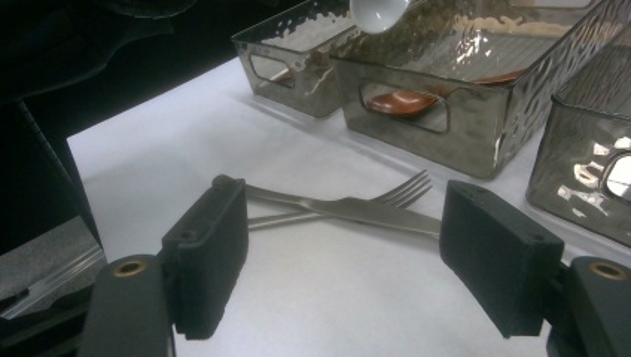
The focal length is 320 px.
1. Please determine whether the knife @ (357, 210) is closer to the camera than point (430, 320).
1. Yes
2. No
2
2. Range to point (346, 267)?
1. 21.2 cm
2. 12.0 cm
1
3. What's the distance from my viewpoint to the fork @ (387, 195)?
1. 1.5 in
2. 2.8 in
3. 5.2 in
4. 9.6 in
4
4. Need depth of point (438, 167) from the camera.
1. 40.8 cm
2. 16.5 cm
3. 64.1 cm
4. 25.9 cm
4
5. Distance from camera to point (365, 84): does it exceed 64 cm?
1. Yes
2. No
2
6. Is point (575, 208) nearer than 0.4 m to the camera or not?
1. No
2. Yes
2
